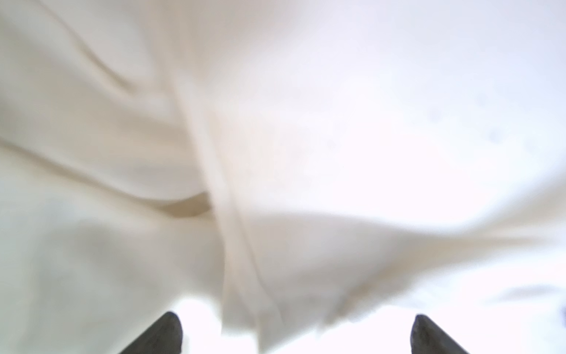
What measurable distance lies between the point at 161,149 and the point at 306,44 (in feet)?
0.337

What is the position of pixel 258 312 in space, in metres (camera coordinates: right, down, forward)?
(-0.015, 0.078, 0.148)

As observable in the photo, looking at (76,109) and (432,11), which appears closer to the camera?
(76,109)

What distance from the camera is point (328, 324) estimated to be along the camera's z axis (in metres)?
0.153

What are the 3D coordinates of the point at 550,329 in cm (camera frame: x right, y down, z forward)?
(20.4, 10.9, 17.1)

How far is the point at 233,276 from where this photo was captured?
14.6cm

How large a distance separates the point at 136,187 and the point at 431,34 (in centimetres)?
20.1

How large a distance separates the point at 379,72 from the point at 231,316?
0.168m

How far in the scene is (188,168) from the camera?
0.144 metres

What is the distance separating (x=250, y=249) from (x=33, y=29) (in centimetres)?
15.6

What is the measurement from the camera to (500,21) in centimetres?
16.5

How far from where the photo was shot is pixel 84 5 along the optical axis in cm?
14.0

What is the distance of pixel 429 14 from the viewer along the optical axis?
0.159 metres

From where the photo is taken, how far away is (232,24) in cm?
14.7

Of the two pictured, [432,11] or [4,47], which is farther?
[432,11]

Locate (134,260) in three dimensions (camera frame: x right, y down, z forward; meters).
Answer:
(-0.083, 0.044, 0.140)

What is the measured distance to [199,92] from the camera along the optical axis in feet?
0.477

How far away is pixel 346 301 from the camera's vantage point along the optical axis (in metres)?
0.154

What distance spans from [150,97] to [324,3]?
0.115 meters

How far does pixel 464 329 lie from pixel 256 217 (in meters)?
0.166
